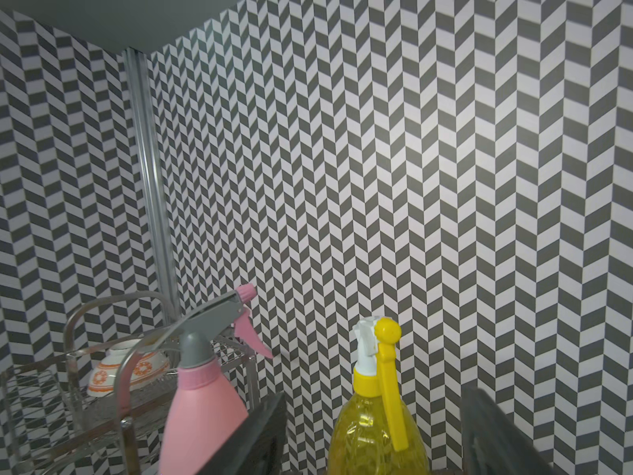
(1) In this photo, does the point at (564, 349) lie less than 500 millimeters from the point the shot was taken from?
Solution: Yes
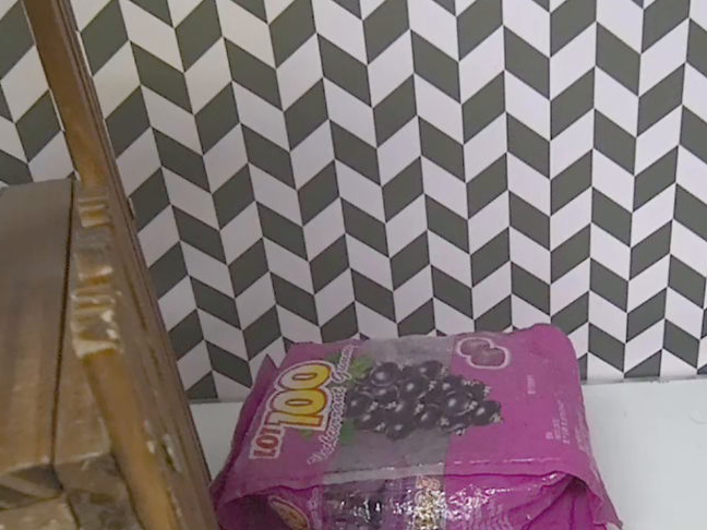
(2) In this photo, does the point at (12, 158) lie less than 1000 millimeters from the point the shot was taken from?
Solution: Yes
